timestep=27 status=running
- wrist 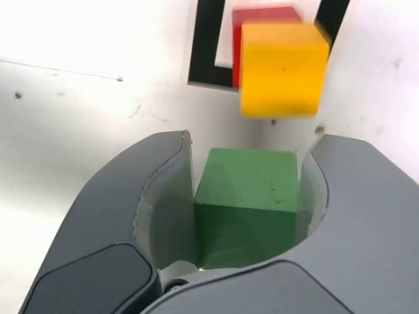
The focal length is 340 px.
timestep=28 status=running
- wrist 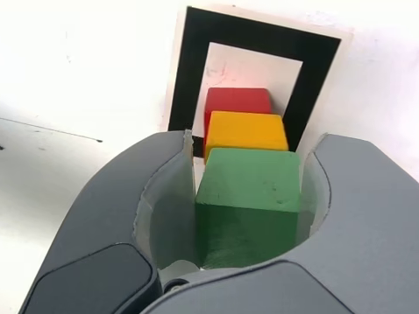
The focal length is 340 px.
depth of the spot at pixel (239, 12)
212 mm
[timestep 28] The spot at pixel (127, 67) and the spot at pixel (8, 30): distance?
85 mm
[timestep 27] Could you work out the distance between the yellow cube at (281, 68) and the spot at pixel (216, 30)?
85 mm
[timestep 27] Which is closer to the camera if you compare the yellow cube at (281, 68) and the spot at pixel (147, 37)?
the yellow cube at (281, 68)
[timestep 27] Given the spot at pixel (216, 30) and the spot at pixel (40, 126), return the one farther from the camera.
the spot at pixel (40, 126)
